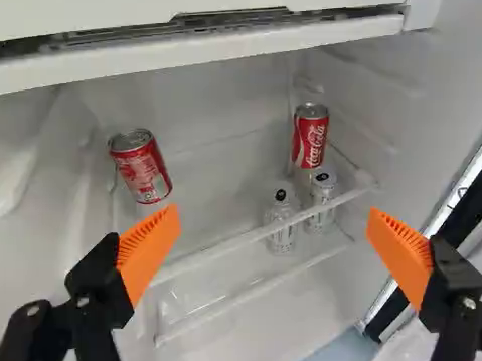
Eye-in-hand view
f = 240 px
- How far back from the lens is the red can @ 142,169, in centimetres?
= 32.1
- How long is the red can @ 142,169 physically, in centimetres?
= 11.0
